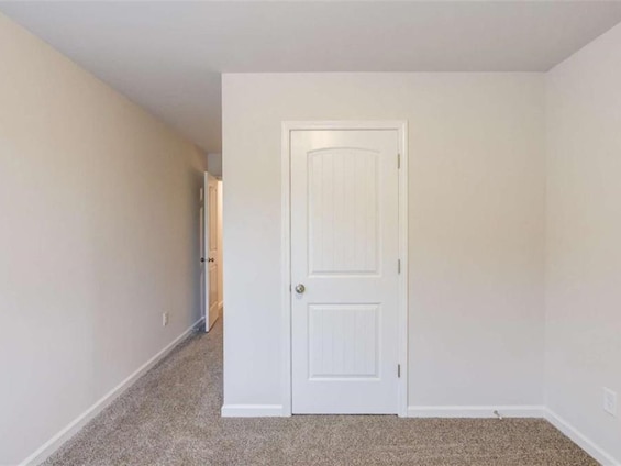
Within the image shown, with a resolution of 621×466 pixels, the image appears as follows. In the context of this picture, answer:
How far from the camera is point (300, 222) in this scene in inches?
100

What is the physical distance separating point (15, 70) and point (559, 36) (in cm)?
282

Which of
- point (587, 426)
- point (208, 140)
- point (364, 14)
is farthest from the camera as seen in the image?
point (208, 140)

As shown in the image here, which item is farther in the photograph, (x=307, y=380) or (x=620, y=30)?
(x=307, y=380)

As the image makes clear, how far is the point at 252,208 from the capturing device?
8.29 feet

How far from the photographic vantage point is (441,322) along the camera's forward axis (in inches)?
99.2

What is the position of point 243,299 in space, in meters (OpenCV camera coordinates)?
(-0.45, 0.44, 2.55)

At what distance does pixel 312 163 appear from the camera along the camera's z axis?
2537 millimetres

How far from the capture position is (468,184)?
2.50 m

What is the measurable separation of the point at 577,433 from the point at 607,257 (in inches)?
41.7

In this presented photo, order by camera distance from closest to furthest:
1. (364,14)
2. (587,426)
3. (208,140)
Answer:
(364,14)
(587,426)
(208,140)

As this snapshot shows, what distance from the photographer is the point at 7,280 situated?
186 centimetres

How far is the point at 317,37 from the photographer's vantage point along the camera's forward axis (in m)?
2.03

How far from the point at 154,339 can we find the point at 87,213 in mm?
1498

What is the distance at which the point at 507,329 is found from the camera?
2.50 metres

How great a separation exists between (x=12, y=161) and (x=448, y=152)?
2467 mm

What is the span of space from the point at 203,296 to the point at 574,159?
13.3 feet

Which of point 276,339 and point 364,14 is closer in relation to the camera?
point 364,14

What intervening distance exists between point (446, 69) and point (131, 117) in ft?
8.04

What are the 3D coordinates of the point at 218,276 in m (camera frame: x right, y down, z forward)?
(-1.24, 0.58, 5.13)

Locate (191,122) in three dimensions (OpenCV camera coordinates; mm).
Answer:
(-1145, -1067, 3686)

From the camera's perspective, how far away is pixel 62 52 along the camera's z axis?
2.24 metres

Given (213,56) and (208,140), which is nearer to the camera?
(213,56)
